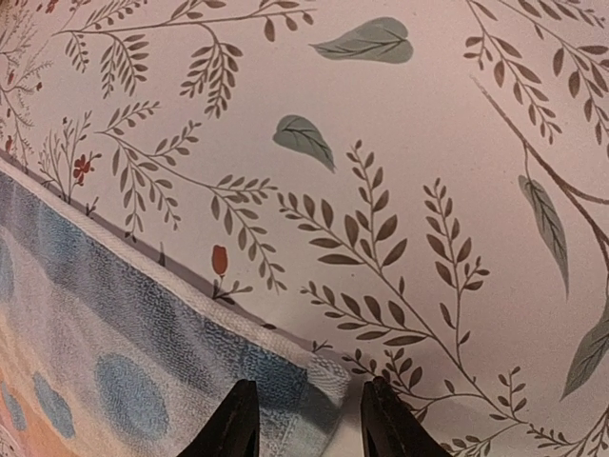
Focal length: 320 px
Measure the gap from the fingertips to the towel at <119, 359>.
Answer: 9.0 centimeters, roughly.
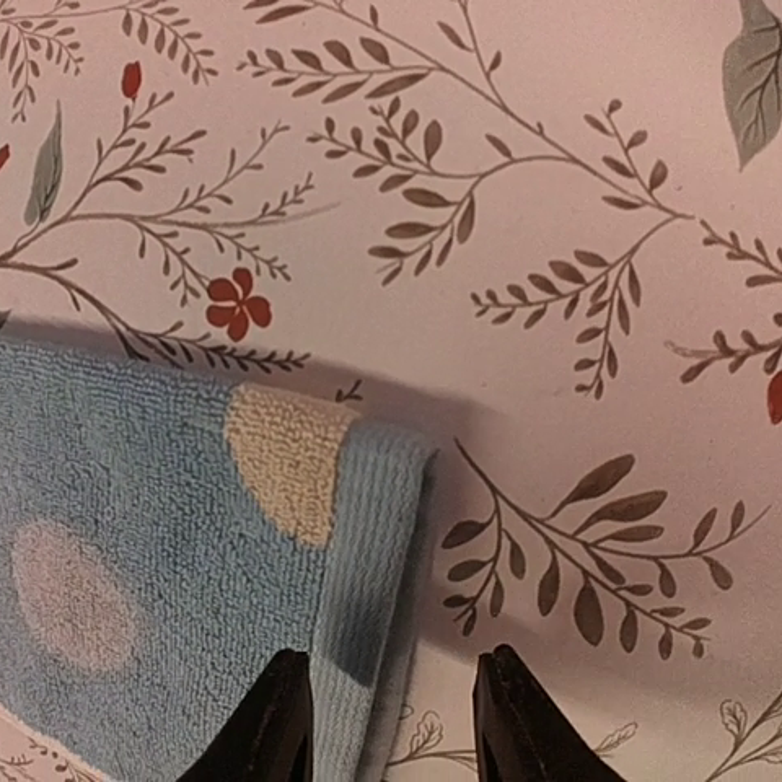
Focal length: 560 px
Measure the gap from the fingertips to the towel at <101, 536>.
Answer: 7.4 centimeters, roughly.
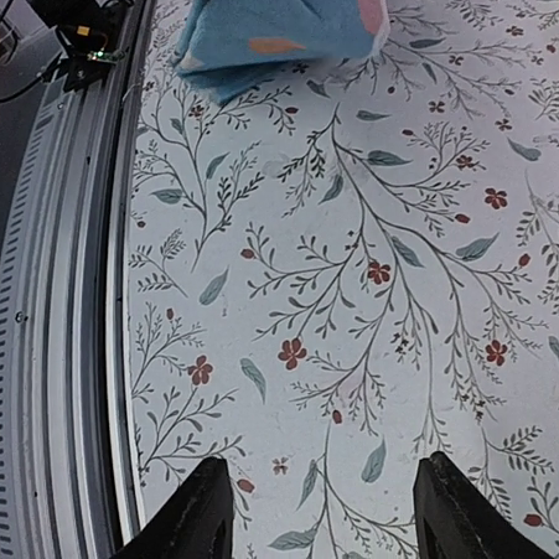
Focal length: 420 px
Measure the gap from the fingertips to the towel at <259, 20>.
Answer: 26.8 centimeters, roughly.
